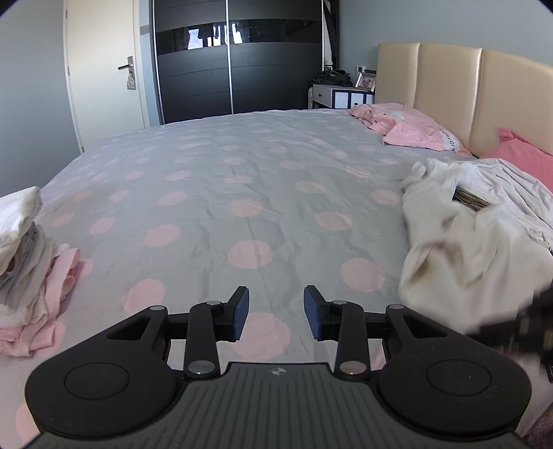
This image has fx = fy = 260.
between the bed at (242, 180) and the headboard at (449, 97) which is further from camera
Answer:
headboard
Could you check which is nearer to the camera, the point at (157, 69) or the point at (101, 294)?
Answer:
point at (101, 294)
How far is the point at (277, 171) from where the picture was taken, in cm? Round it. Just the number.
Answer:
69
